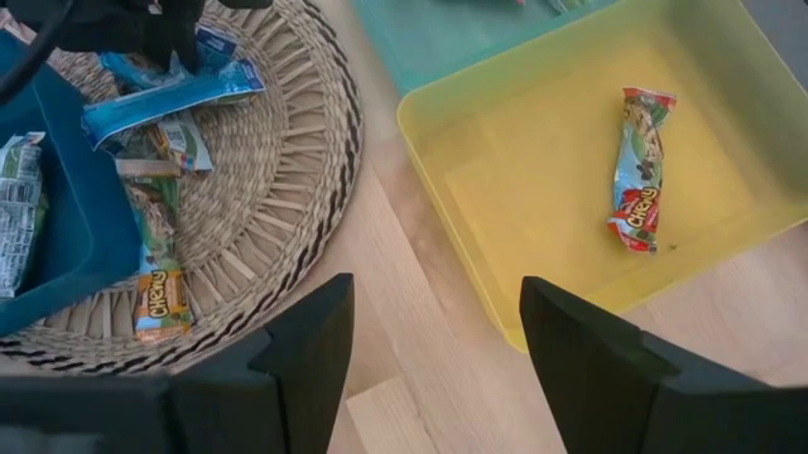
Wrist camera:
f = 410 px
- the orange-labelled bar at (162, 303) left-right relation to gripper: left
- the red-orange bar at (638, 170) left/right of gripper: right
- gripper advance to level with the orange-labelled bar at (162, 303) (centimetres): 15.3
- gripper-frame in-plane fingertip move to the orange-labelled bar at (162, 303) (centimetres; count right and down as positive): [-18.1, 9.7]
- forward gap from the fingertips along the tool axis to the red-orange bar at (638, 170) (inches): 8.0
